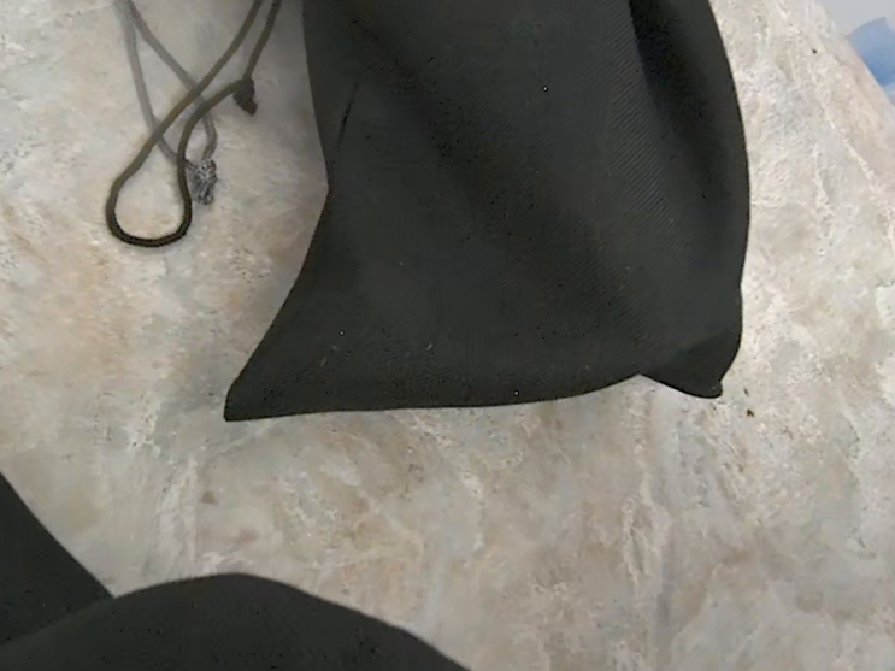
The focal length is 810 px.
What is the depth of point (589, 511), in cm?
32.4
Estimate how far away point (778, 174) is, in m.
0.458
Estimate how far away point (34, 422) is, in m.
0.258
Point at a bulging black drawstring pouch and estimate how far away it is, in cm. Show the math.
Location: (527, 253)
Edge pixels: (316, 112), (744, 140)
Size in the image = √((744 - 316)² + (140 - 112)²) = 429 px
Real size ≈ 14.0 cm
Distance from the camera = focal length · real size / size in the image = 810 · 14.0 / 429 = 26.4 cm
